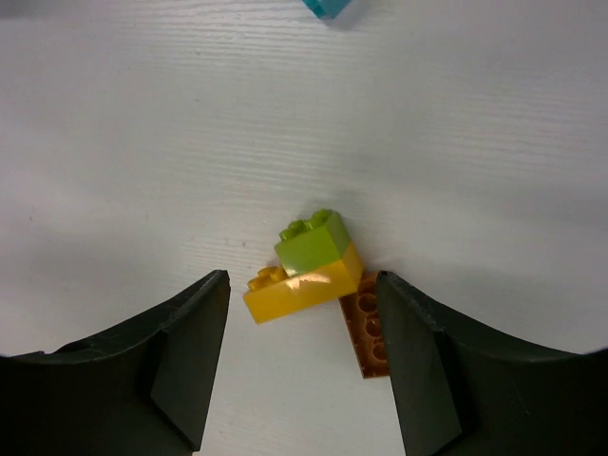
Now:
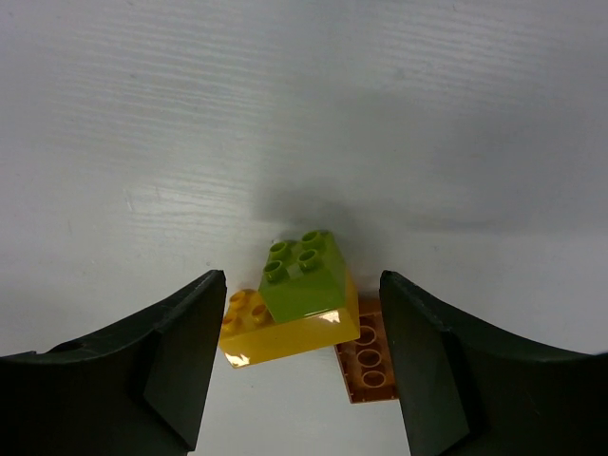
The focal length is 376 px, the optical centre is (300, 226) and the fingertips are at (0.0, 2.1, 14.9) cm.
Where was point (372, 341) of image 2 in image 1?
[375, 312]
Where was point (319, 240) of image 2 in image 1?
[325, 215]
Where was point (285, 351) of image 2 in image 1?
[296, 305]
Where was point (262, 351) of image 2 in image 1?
[278, 305]
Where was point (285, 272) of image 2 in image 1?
[295, 233]
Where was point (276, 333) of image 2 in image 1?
[289, 287]
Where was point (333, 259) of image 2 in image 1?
[336, 227]
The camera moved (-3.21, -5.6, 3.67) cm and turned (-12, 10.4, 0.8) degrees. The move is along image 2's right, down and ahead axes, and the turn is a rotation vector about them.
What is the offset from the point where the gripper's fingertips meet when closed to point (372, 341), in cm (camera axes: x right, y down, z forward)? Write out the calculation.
Match in image 1: (375, 312)
Lens distortion: small
Corrected for the turn = (375, 312) rotated by (12, -10.4, -0.8) degrees = (305, 230)
Disparity in y = 230 - 341 = -111 px
Pixels from centre = 230 - 226 = 4 px
Depth = (focal length * move down - pixels from centre * move ahead) / disparity = (376 * (-5.6) - 4 * 3.67) / (-111) = (-2105.6 - 14.68) / (-111) = -2120.28 / (-111) = 19.1 cm
Right of the camera = (x - centre x) * depth / focal length = (372 - 300) * 19.1 / 376 = 3.7 cm
Down from the camera = (y - centre y) * depth / focal length = (341 - 226) * 19.1 / 376 = 5.8 cm
Offset = (right, down, depth) - fingertips = (3.7, 5.8, 19.1) - (0.0, 2.1, 14.9) = (3.7, 3.7, 4.2) cm
Between the fingers? no
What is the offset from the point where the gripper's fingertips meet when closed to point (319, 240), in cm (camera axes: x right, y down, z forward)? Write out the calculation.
Match in image 1: (325, 215)
Lens distortion: small
Corrected for the turn = (325, 215) rotated by (12, -10.4, -0.8) degrees = (255, 134)
Disparity in y = 134 - 240 = -106 px
Pixels from centre = 134 - 226 = -92 px
Depth = (focal length * move down - pixels from centre * move ahead) / disparity = (376 * (-5.6) - (-92) * 3.67) / (-106) = (-2105.6 - (-337.64)) / (-106) = -1767.96 / (-106) = 16.7 cm
Right of the camera = (x - centre x) * depth / focal length = (319 - 300) * 16.7 / 376 = 0.8 cm
Down from the camera = (y - centre y) * depth / focal length = (240 - 226) * 16.7 / 376 = 0.6 cm
Offset = (right, down, depth) - fingertips = (0.8, 0.6, 16.7) - (0.0, 2.1, 14.9) = (0.8, -1.5, 1.8) cm
Between the fingers? no
